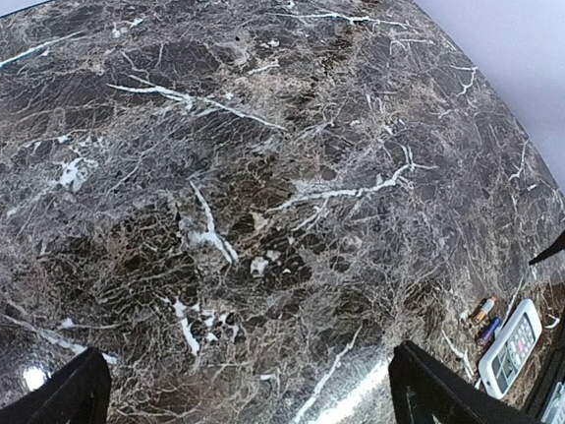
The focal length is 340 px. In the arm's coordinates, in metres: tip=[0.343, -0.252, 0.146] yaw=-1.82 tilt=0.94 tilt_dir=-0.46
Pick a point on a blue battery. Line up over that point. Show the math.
Blue battery: pixel (485, 335)
Going straight down, the gripper lands at: (195, 360)
Gap right in the image ≈ 0.291 m
Gap up in the image ≈ -0.007 m (measured in the arm's xy plane; from this camera angle, the point appears above the landing spot)
Image right, in the arm's axes = (cos(yaw), sin(yaw)) = (cos(-1.82), sin(-1.82)) = (-0.247, -0.969)
Image up, in the arm's axes = (-sin(yaw), cos(yaw)) = (0.969, -0.247)
Move = gap right × image right + gap up × image up = 0.291 × (-0.247, -0.969) + (-0.007) × (0.969, -0.247) = (-0.079, -0.280) m
Goal = tip + move = (0.343, -0.252) + (-0.079, -0.280) = (0.264, -0.532) m
Length of the move = √((-0.079)² + (-0.280)²) = 0.291 m
Already lined up (within 0.02 m)? 0.291 ≥ 0.02, so no
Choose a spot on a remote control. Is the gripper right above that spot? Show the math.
Remote control: pixel (501, 364)
Going straight down, the gripper lands at: (195, 360)
Gap right in the image ≈ 0.303 m
Gap up in the image ≈ -0.042 m
Image right, in the arm's axes = (cos(yaw), sin(yaw)) = (cos(-1.82), sin(-1.82)) = (-0.247, -0.969)
Image up, in the arm's axes = (-sin(yaw), cos(yaw)) = (0.969, -0.247)
Move = gap right × image right + gap up × image up = 0.303 × (-0.247, -0.969) + (-0.042) × (0.969, -0.247) = (-0.116, -0.283) m
Goal = tip + move = (0.343, -0.252) + (-0.116, -0.283) = (0.227, -0.535) m
Length of the move = √((-0.116)² + (-0.283)²) = 0.306 m
Lined up (within 0.02 m)? 0.306 ≥ 0.02, so no
